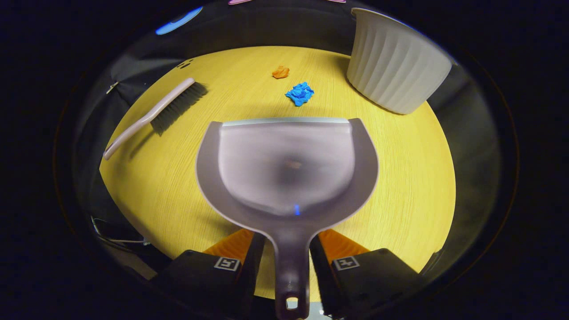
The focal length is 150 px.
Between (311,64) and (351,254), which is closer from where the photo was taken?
(351,254)

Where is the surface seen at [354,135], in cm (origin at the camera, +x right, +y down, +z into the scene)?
(9.3, -4.3, 17.2)

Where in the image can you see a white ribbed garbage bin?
[395, 75]

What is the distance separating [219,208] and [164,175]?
167 mm

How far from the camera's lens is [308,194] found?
0.520 ft

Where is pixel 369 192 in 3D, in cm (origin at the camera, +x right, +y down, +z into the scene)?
(8.3, 3.2, 12.0)

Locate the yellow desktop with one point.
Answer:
(413,178)

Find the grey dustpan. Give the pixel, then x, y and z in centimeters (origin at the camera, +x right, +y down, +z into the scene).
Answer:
(289, 164), at (0.5, 0.2, 17.1)

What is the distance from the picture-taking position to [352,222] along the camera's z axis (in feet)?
0.497

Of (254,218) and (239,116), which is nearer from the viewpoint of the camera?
(254,218)

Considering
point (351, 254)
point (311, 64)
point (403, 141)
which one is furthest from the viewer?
point (311, 64)

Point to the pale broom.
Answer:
(156, 111)

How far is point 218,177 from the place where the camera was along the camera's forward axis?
0.521 ft

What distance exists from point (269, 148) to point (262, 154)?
0.037 feet

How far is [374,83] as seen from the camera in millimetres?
181

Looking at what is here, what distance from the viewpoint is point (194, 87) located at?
213 millimetres

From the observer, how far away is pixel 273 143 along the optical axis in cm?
17.7

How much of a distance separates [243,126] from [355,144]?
150 mm

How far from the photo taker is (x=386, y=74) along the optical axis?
14.1 cm

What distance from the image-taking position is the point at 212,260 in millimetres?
61

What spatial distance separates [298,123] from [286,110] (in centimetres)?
6.4
